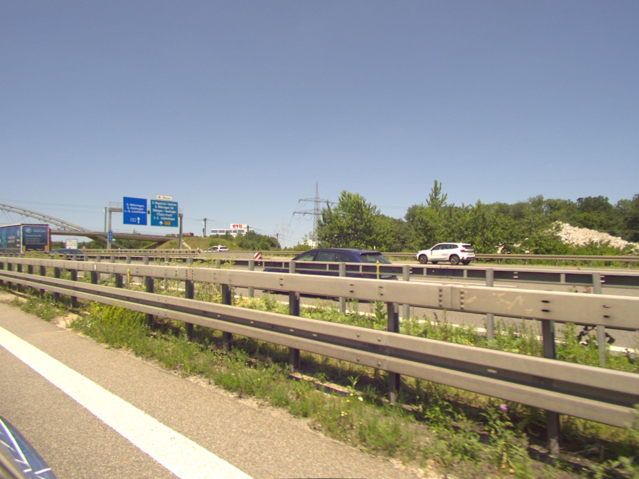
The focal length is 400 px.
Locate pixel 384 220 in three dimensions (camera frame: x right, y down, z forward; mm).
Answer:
(7873, -2207, 47977)

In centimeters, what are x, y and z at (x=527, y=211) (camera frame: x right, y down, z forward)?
(1766, -229, 3343)

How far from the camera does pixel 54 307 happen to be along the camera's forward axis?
33.3 feet

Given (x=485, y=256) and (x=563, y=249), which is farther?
(x=563, y=249)

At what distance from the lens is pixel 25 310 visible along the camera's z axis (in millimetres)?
9127

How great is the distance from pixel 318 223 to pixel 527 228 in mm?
25422

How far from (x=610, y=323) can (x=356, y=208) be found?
44.1m

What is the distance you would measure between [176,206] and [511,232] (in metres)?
60.5

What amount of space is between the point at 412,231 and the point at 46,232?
39.6 meters

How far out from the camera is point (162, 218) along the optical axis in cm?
7328

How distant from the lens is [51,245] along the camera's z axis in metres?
44.4

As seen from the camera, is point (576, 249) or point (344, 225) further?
point (344, 225)

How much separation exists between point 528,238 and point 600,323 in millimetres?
33050

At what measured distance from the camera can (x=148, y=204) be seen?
234 feet

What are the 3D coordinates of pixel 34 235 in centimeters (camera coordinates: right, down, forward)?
(-3058, -42, 4332)

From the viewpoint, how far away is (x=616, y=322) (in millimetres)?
2393

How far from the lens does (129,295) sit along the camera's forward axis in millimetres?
12362

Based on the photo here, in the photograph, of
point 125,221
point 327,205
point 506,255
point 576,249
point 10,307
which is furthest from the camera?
point 125,221

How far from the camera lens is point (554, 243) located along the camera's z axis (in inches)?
1216

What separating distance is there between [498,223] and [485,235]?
213 cm

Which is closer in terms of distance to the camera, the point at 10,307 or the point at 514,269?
the point at 514,269

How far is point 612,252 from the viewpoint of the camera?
27823 mm

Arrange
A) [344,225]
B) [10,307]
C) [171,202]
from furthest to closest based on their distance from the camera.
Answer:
[171,202] → [344,225] → [10,307]
